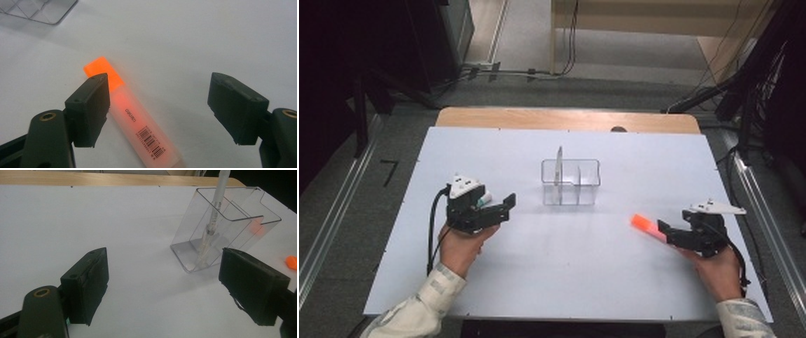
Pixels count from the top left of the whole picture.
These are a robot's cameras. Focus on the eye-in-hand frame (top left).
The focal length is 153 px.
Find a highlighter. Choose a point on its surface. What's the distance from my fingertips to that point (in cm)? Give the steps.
Where the fingertips would meet: at (160, 92), depth ≈ 11.2 cm
Highlighter: at (140, 122), depth ≈ 11.6 cm
Forward = object depth − fingertip depth = 11.6 − 11.2 = 0.4 cm
Right of the fingertips ≈ -1.5 cm
Down from the fingertips ≈ 2.3 cm
Total distance = √(forward² + right² + down²) = √(0.4² + (-1.5)² + 2.3²) = 2.8 cm
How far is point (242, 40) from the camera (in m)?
0.168
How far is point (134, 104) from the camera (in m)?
0.125
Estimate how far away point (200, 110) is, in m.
0.134
